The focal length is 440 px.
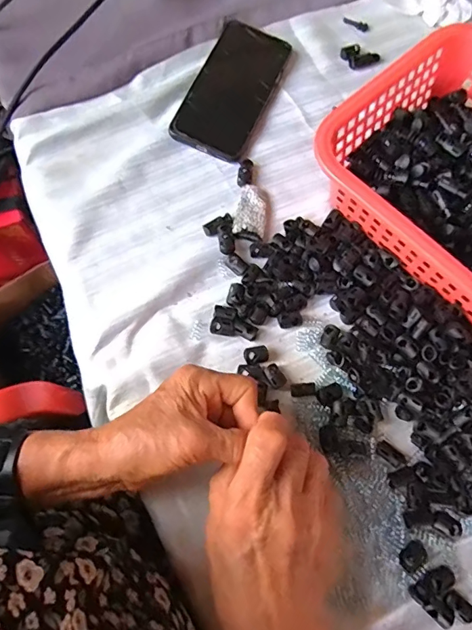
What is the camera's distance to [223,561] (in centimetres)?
23.9

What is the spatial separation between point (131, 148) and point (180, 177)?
0.06m

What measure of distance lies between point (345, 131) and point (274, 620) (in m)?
0.35

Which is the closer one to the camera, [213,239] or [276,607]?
[276,607]

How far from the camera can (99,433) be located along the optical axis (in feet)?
0.88

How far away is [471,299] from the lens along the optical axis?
0.34m

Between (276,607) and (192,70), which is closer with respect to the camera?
(276,607)

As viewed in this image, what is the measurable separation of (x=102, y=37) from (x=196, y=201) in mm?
204

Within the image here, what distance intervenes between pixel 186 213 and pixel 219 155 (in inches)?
2.71

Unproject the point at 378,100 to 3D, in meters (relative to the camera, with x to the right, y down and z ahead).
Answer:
(0.121, -0.183, 0.375)

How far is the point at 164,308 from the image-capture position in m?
0.38

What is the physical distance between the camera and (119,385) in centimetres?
35.0

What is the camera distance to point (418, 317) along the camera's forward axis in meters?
0.36

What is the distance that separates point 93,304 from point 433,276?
284mm

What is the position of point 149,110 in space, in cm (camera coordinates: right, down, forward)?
(-8.6, -20.2, 43.5)

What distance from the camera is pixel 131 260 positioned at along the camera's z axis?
392mm

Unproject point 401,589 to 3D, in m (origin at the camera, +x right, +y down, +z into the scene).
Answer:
(0.118, 0.195, 0.315)

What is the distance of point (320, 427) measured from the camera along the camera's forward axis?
0.35 meters

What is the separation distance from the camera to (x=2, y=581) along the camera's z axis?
0.20m

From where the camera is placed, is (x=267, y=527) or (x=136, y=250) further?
(x=136, y=250)

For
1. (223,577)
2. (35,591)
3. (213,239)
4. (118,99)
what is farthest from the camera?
(118,99)

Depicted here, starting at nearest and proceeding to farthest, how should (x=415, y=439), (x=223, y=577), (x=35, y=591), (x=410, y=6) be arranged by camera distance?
(x=35, y=591)
(x=223, y=577)
(x=415, y=439)
(x=410, y=6)

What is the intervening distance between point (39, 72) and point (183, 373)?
34.2 centimetres
